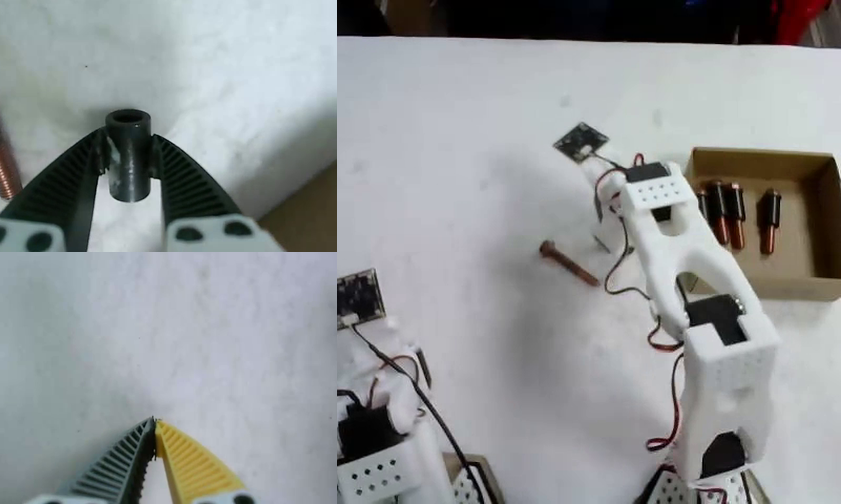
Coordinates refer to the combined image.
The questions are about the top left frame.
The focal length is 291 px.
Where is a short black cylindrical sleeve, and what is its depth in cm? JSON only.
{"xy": [128, 155], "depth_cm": 12.0}
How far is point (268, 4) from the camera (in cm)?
12.9
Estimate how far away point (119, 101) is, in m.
0.135
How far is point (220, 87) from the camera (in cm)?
13.8
